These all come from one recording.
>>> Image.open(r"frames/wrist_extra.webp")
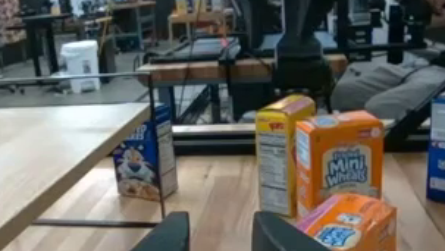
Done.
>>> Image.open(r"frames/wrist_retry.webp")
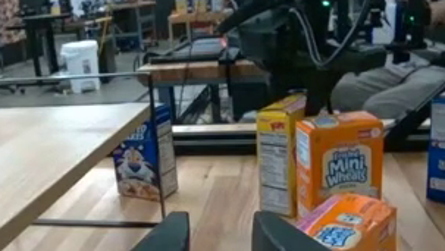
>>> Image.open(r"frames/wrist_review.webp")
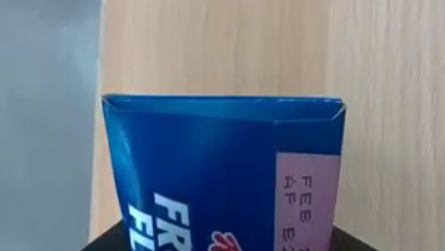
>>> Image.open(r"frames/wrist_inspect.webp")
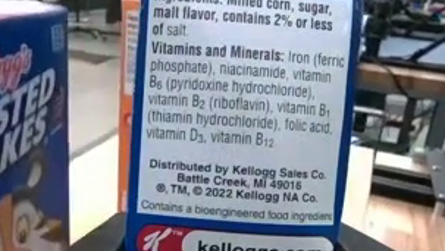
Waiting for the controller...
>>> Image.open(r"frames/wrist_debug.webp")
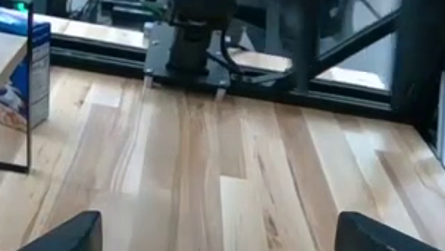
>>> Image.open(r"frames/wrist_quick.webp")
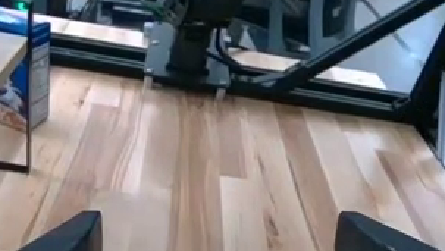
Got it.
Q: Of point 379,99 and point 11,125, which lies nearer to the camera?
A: Point 11,125.
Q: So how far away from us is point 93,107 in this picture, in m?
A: Around 0.607 m.
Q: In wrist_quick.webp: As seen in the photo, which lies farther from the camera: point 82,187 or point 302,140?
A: Point 302,140.
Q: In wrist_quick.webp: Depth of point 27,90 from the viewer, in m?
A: Around 0.496 m.
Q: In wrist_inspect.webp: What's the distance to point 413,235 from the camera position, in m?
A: Around 0.580 m.
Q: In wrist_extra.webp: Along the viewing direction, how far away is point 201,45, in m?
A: Around 2.220 m.
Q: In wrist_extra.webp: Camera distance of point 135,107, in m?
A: Around 0.492 m.
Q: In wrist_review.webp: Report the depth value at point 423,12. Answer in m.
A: Around 0.184 m.
